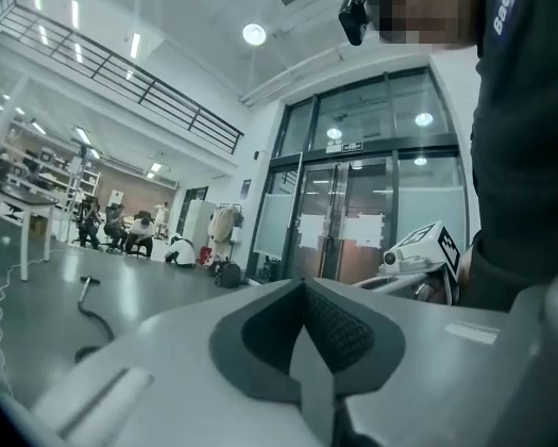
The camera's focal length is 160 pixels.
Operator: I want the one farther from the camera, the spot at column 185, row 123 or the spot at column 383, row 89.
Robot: the spot at column 185, row 123
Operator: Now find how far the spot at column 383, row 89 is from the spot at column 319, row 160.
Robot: about 1.94 meters
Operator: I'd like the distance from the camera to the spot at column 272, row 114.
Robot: about 3.43 meters
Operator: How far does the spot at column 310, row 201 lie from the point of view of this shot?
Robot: about 2.61 meters
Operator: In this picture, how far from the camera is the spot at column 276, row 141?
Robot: about 3.50 meters
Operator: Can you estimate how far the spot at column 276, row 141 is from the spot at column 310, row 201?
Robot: about 1.92 meters
